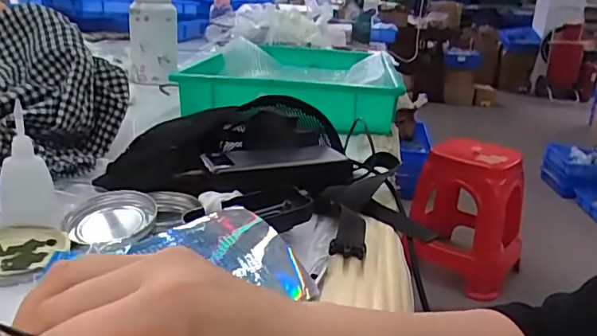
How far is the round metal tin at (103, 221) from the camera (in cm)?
46.5
